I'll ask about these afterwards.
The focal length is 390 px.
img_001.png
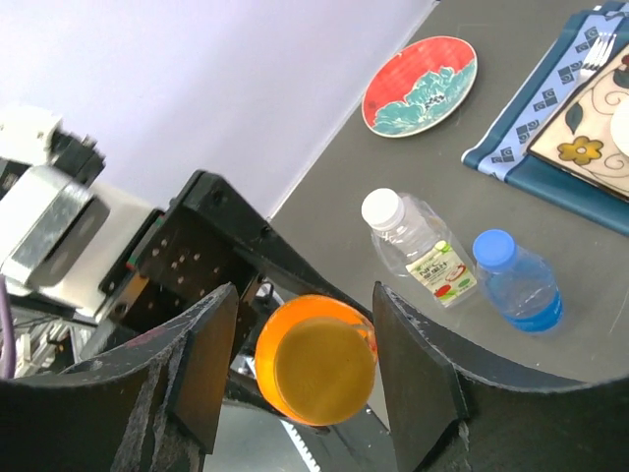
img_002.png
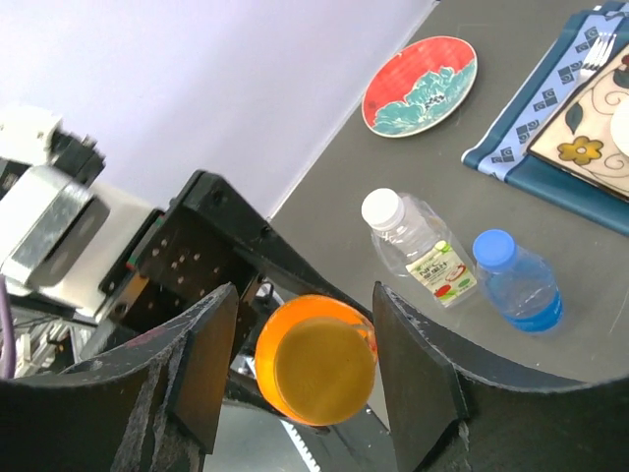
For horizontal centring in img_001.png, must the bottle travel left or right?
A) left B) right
A

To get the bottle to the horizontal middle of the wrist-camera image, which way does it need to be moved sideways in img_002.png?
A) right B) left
B

